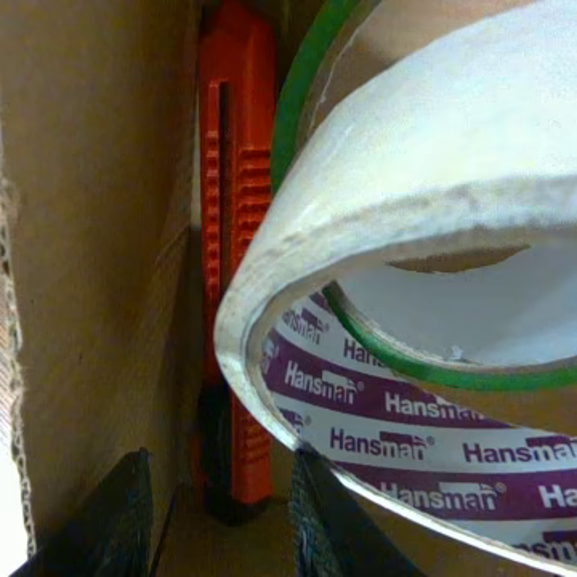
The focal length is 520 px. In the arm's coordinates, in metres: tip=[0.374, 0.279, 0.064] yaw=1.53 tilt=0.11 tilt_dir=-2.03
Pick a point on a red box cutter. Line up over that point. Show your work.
Red box cutter: at (236, 45)
Where the gripper would land: (247, 315)
Gap right in the picture ≈ -0.004 m
Gap up in the picture ≈ 0.075 m
Picture right, in the arm's axes = (cos(yaw), sin(yaw)) = (cos(1.53), sin(1.53)) = (0.041, 0.999)
Picture up, in the arm's axes = (-sin(yaw), cos(yaw)) = (-0.999, 0.041)
Move = gap right · picture right + gap up · picture up = -0.004 · (0.041, 0.999) + 0.075 · (-0.999, 0.041) = (-0.075, -0.001) m
New position = tip + move = (0.374, 0.279) + (-0.075, -0.001) = (0.299, 0.278) m
Length of the move = √((-0.075)² + (-0.001)²) = 0.075 m
Lined up before moving (within 0.02 m)? 0.075 ≥ 0.02, so no
